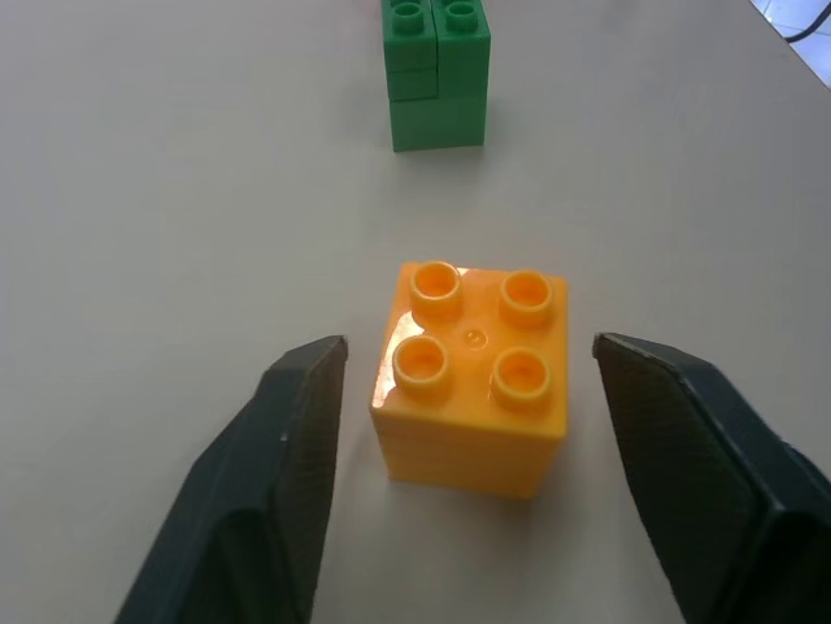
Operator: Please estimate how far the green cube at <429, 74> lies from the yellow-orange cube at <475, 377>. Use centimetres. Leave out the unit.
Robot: 10.3
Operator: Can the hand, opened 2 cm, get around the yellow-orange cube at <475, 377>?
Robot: no
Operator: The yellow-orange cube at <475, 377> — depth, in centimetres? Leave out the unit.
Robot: 8.7
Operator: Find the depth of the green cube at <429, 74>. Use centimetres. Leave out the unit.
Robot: 15.0
